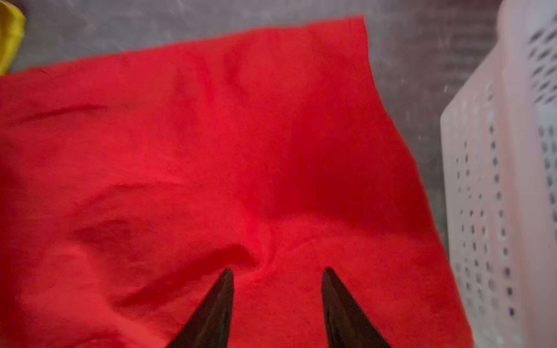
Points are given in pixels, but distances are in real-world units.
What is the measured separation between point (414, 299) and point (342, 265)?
6.7 centimetres

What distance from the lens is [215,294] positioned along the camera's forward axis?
7.7 centimetres

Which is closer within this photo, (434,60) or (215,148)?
(215,148)

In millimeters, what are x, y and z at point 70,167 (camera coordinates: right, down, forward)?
(-201, -2, 191)

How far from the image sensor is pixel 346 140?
0.659 feet

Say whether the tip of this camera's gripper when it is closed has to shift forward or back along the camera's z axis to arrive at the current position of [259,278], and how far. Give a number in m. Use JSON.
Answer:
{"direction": "forward", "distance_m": 0.081}

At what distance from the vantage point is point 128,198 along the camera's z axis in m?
0.18

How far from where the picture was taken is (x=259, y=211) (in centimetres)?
18.2

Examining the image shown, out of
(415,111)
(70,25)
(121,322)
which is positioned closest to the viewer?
(121,322)

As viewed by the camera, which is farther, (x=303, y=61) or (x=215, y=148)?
(x=303, y=61)

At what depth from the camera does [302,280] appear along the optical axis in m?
0.18

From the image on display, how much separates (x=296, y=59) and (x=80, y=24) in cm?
28.4

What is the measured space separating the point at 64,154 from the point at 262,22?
0.828ft

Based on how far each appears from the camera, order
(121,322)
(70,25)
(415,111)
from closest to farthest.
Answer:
(121,322) → (415,111) → (70,25)

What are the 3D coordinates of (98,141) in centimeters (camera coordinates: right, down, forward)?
(-17.8, -2.7, 19.7)

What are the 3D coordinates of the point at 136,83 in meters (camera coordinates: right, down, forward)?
(-0.154, -0.090, 0.218)

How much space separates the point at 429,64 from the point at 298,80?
0.15 meters

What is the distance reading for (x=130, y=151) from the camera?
0.19m

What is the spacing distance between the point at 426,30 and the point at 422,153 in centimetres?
14.2

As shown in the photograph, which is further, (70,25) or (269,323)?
(70,25)

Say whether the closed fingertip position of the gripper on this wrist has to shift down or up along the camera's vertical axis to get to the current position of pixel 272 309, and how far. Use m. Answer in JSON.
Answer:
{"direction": "down", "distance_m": 0.064}

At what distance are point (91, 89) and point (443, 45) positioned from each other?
405 millimetres

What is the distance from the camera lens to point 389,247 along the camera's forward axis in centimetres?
18.4

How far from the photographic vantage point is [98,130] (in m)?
0.20

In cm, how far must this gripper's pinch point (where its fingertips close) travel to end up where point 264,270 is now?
8.9

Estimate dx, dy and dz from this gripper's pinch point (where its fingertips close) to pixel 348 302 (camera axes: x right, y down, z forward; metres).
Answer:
(0.028, -0.005, -0.023)

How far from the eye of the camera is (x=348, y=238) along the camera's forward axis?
0.18 meters
